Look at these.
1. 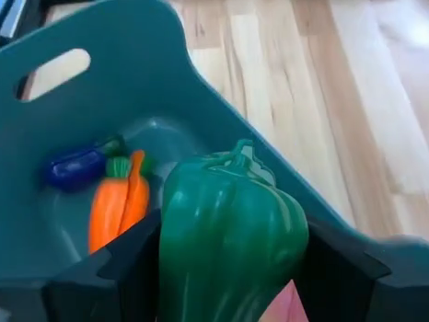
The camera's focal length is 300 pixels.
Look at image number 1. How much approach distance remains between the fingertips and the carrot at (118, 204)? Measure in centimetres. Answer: Approx. 10.9cm
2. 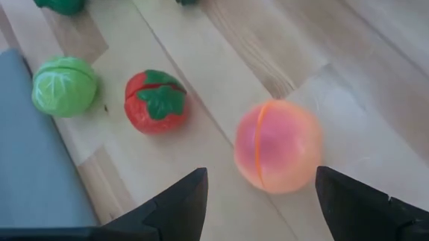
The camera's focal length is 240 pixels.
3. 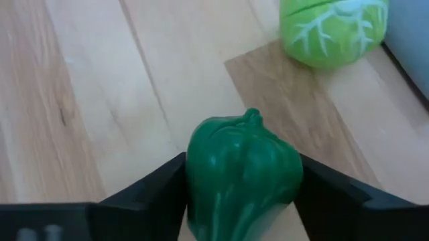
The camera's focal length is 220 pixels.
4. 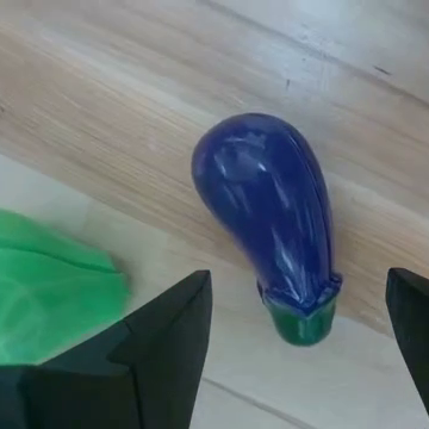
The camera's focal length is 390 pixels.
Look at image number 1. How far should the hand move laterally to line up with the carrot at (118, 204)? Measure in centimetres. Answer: Left by 7.0cm
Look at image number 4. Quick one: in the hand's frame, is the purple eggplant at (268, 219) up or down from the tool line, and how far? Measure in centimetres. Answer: Up by 1.8cm
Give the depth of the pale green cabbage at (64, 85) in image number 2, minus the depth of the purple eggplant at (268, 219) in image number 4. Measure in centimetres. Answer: 8.3cm
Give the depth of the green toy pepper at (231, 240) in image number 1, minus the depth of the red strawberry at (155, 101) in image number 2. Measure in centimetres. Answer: -8.6cm
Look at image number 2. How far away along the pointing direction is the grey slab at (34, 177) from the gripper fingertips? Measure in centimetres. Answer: Approx. 9.5cm
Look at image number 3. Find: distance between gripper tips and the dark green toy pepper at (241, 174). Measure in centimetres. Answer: Approx. 3.6cm
